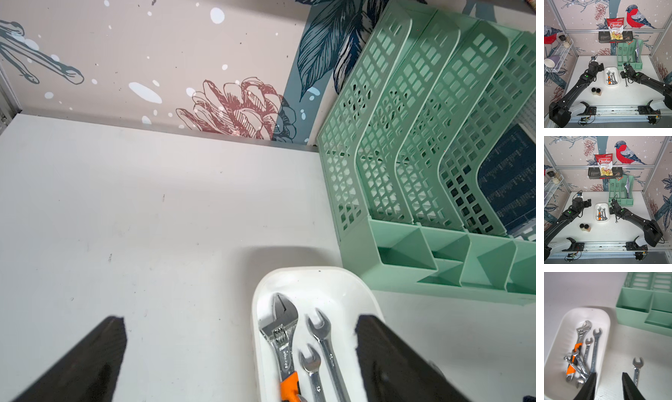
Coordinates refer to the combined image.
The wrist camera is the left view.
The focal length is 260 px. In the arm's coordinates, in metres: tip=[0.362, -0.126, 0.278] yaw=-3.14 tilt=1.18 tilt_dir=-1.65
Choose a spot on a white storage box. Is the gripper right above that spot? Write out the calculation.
White storage box: pixel (311, 274)
Going straight down, the gripper lands at: (196, 383)
Error right in the image: about 0.137 m
Error up in the image: about 0.110 m
Image right, in the arm's axes = (cos(yaw), sin(yaw)) = (cos(-3.14), sin(-3.14)) = (-1.000, -0.002)
Image up, in the arm's axes = (-sin(yaw), cos(yaw)) = (0.002, -1.000)
Move = error right * image right + error up * image up = 0.137 * (-1.000, -0.002) + 0.110 * (0.002, -1.000) = (-0.137, -0.110) m
Goal = tip + move = (0.362, -0.126) + (-0.137, -0.110) = (0.225, -0.236) m
Length of the move = sqrt((-0.137)^2 + (-0.110)^2) = 0.176 m
Lined up (within 0.02 m)? 0.176 >= 0.02, so no
